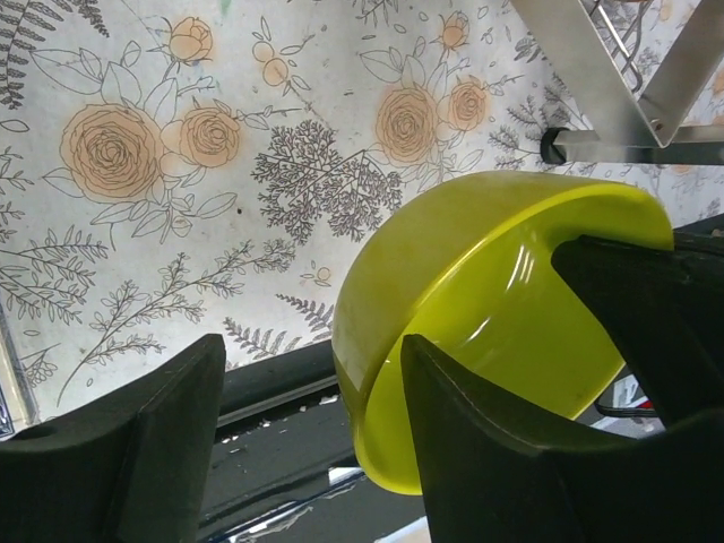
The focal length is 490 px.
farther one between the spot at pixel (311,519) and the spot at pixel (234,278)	the spot at pixel (311,519)
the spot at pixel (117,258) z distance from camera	20.4 cm
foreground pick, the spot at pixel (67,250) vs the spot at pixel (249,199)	the spot at pixel (67,250)
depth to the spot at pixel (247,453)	26.0 cm
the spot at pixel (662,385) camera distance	16.2 cm
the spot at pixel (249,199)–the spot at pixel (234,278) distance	3.9 cm
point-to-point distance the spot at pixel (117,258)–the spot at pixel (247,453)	12.7 cm
